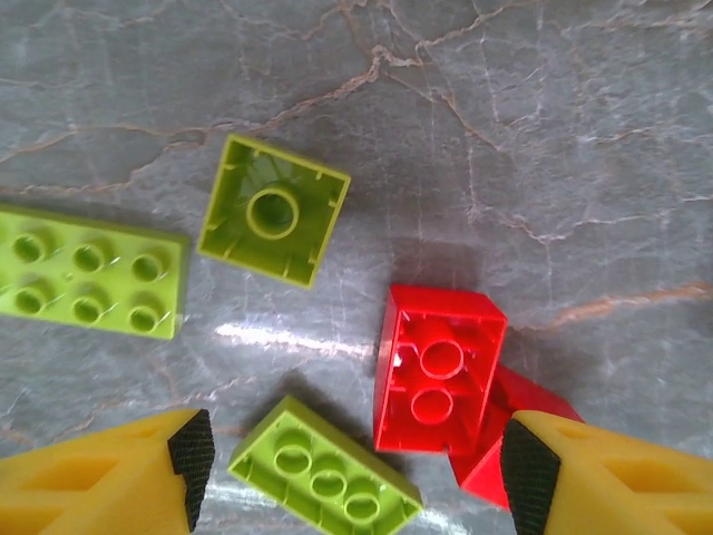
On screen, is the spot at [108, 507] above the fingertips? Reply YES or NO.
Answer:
NO
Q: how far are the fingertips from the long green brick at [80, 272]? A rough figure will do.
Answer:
9 centimeters
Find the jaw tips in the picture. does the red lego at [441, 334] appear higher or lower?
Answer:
higher
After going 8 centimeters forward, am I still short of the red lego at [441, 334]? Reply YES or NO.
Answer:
NO
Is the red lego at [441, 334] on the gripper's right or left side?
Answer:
right
